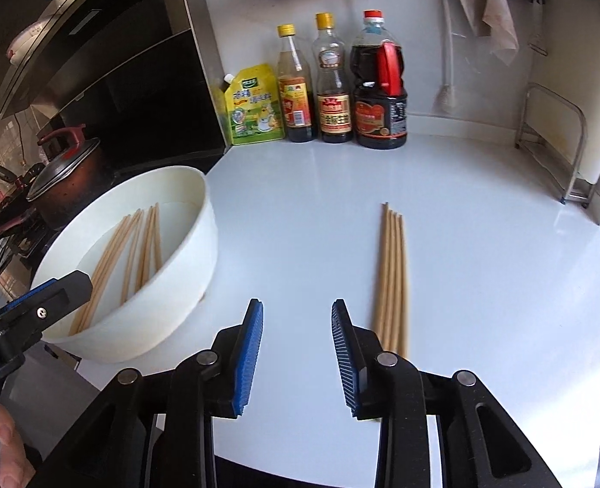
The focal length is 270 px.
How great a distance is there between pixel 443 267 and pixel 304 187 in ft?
0.751

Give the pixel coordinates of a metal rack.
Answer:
(561,148)

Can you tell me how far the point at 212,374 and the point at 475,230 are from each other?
12.69 inches

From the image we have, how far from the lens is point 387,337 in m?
0.202

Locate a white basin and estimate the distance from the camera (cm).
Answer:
[191,256], 21.8 cm

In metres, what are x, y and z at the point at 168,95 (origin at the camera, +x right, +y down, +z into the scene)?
(-0.290, -0.332, 0.468)

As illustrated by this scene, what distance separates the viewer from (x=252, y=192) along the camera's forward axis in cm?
40.1

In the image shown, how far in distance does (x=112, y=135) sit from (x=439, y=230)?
803 mm

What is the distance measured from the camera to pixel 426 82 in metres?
0.419

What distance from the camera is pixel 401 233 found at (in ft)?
0.936

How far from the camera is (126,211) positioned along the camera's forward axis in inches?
14.55

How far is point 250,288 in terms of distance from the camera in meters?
0.268

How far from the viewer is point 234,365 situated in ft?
0.249

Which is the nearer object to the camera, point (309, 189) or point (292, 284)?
point (292, 284)

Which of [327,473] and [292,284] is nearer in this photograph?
[327,473]

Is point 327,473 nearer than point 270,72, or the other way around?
point 327,473

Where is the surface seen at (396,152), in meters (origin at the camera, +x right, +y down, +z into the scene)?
(0.175, -0.164, 0.436)

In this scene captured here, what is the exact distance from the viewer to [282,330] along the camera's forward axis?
228 mm

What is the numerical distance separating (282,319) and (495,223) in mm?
290
